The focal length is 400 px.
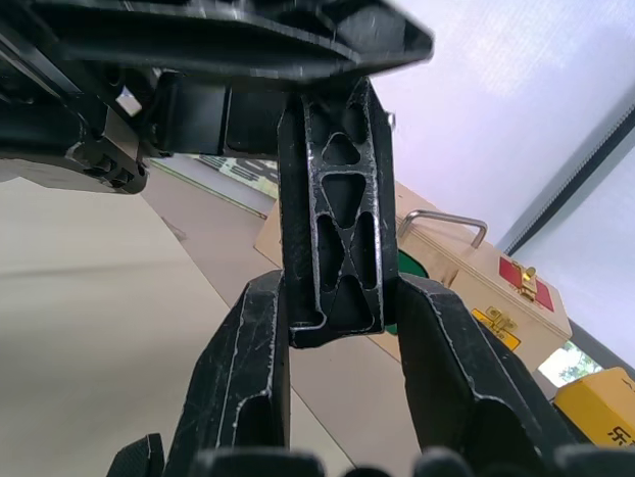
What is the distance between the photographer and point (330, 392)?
341mm

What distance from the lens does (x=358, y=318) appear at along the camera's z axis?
0.307ft

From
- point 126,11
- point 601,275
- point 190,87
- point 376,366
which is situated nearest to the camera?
point 126,11

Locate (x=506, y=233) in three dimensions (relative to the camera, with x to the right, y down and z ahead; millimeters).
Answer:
(353, -9, 748)

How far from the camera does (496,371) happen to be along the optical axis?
6.2cm

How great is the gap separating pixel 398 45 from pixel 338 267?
0.048 meters

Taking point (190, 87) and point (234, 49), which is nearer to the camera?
point (234, 49)

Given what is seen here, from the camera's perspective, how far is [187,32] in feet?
0.218

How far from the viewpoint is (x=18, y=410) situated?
0.214 m

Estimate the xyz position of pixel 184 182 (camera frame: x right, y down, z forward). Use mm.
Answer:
(-170, -71, 511)

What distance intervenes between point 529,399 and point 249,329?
4.5 cm

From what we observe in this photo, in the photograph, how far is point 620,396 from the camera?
41.5 centimetres

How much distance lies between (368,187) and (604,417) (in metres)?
0.439

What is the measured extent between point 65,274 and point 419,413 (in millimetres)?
307

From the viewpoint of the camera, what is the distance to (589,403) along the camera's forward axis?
0.400m

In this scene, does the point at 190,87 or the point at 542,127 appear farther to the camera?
the point at 542,127

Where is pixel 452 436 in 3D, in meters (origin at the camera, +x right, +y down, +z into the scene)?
(0.022, 0.032, 0.064)

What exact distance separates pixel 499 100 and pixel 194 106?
763mm

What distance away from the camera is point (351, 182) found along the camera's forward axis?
0.319ft

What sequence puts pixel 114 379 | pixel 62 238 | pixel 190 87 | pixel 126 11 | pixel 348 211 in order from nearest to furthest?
pixel 126 11 → pixel 348 211 → pixel 190 87 → pixel 114 379 → pixel 62 238

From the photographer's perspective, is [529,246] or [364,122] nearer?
[364,122]

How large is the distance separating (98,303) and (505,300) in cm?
34.2

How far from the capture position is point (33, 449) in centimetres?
20.3
